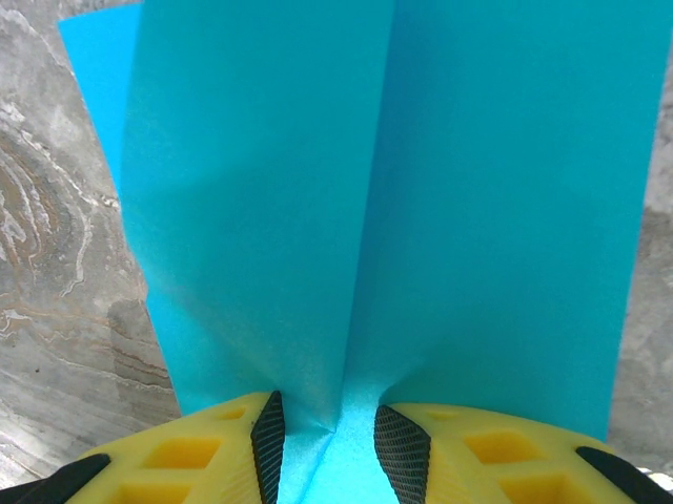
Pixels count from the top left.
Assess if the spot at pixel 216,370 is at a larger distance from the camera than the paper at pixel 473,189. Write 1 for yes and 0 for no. 1
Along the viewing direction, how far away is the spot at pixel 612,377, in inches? The depth of the spot at pixel 612,377 is 2.4 inches.
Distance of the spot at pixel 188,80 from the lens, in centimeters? The distance between the lens and the spot at pixel 188,80 is 6.1 centimeters.
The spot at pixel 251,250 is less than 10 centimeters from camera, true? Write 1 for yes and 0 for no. 1
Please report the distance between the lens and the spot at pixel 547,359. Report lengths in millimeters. The range from the camera to the spot at pixel 547,359 is 64 millimeters.
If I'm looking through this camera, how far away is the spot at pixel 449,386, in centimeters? The range from the camera to the spot at pixel 449,386 is 7.5 centimeters.
